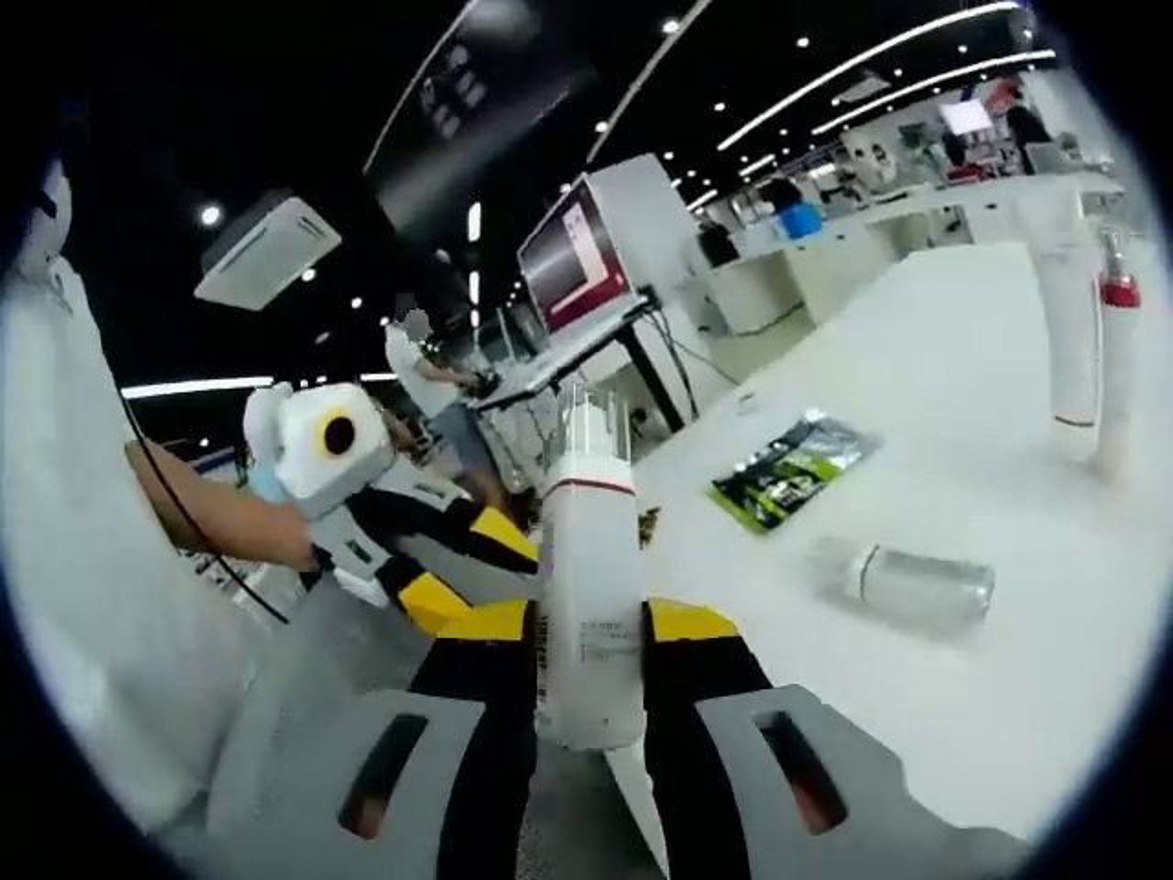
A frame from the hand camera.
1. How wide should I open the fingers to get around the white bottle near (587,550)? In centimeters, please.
Around 3.1 centimeters, I'd say.
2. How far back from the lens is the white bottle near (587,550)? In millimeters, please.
Close to 110 millimeters.
